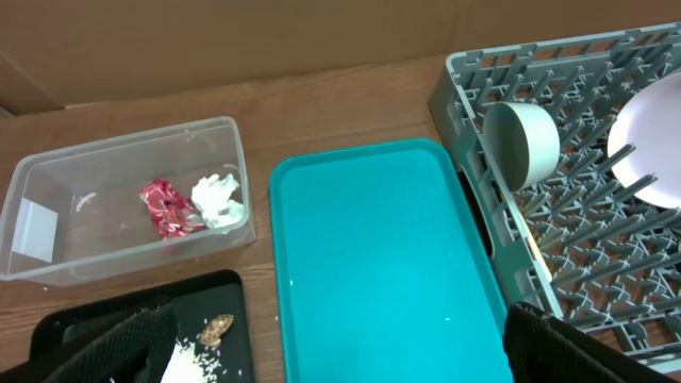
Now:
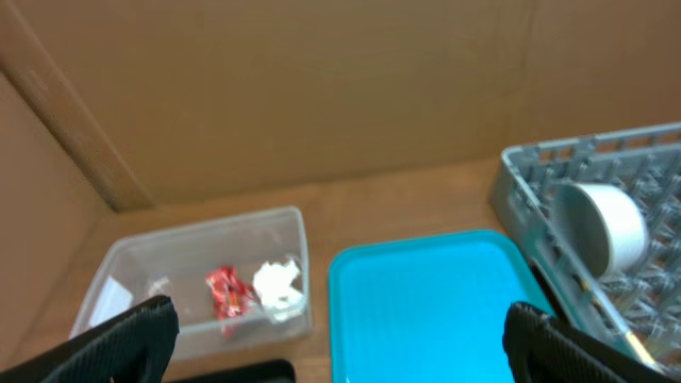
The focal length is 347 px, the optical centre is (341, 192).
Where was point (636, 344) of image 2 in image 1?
[533, 244]
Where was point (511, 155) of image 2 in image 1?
[454, 61]
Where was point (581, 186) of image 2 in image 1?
[513, 107]
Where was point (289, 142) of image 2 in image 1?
[217, 33]
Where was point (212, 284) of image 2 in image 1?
[147, 200]
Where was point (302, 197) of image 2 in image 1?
[236, 98]
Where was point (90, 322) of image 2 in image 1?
[13, 248]
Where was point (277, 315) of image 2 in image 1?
[219, 231]
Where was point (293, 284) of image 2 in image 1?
[233, 196]
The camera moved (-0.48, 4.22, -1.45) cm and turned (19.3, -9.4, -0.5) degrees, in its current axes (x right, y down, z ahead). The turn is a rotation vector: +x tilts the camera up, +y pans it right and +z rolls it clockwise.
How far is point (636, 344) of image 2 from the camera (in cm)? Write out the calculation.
Same point in image 1: (533, 244)
Lens distortion: small
With the camera's turn undone = (533, 244) rotated by (-19.3, 9.4, 0.5) degrees = (647, 394)
Parallax in y = 394 − 344 = 50 px
Pixels from centre = 394 − 192 = 202 px
Depth = (focal length × move down − pixels from centre × move ahead) ÷ parallax = (347 × 4.22 − 202 × (-1.45)) ÷ 50 = (1464.34 − (-292.9)) ÷ 50 = 1757.24 ÷ 50 = 35.1 cm
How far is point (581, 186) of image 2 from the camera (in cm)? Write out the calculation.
Same point in image 1: (513, 107)
Lens distortion: small
With the camera's turn undone = (513, 107) rotated by (-19.3, 9.4, 0.5) degrees = (586, 225)
Parallax in y = 225 − 186 = 39 px
Pixels from centre = 225 − 192 = 33 px
Depth = (focal length × move down − pixels from centre × move ahead) ÷ parallax = (347 × 4.22 − 33 × (-1.45)) ÷ 39 = (1464.34 − (-47.85)) ÷ 39 = 1512.19 ÷ 39 = 38.8 cm
